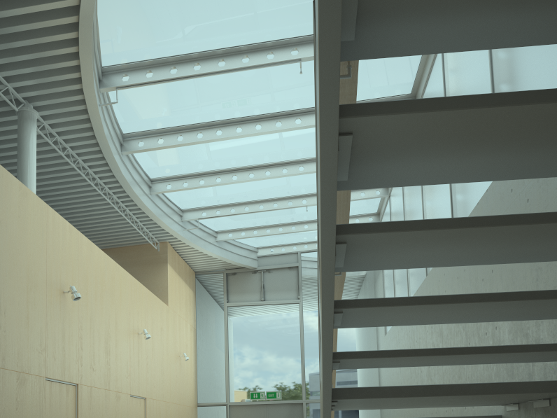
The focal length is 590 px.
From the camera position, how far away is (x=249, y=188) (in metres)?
12.2

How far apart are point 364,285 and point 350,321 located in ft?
42.6

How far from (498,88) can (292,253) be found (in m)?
10.7

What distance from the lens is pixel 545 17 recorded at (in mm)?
1643

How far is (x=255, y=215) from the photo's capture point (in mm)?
13662

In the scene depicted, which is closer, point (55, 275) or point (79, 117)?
point (55, 275)

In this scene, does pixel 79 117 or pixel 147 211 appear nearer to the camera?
pixel 79 117

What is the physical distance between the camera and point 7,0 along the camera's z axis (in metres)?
6.15

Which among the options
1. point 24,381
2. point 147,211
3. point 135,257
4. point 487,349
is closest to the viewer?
point 487,349

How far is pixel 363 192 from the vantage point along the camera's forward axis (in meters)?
12.8

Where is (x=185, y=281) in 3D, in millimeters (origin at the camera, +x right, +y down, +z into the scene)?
(-2276, 1746, 14644)

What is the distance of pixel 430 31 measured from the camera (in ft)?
5.49

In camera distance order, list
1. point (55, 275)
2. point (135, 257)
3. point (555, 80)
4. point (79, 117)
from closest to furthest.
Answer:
point (555, 80)
point (55, 275)
point (79, 117)
point (135, 257)

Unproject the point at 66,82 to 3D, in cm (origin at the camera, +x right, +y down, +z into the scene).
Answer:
(-241, -138, 737)

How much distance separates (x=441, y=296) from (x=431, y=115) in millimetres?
1012

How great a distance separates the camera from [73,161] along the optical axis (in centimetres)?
923

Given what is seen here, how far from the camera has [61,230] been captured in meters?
7.58

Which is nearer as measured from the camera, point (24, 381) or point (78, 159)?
point (24, 381)

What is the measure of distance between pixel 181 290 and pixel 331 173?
12.7 metres

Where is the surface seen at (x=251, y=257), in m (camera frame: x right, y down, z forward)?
(-0.70, 1.24, 15.76)

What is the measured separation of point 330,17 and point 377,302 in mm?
1359

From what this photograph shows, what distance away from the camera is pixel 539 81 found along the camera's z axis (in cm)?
461

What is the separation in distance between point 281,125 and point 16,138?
12.3 feet
